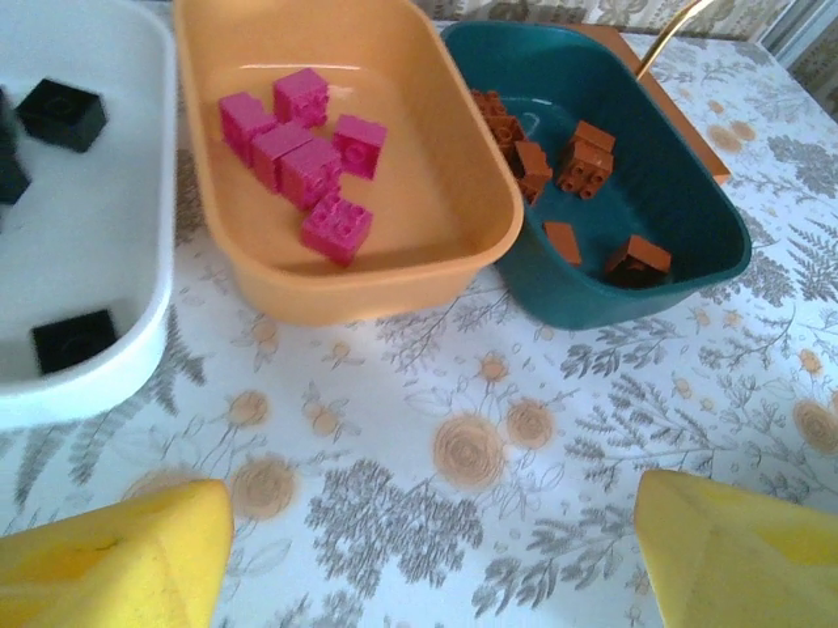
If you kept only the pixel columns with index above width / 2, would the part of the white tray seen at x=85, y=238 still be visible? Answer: no
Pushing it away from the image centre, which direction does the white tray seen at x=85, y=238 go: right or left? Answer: left
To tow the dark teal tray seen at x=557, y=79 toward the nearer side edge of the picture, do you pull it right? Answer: yes
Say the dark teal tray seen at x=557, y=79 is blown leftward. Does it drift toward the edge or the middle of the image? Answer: the middle
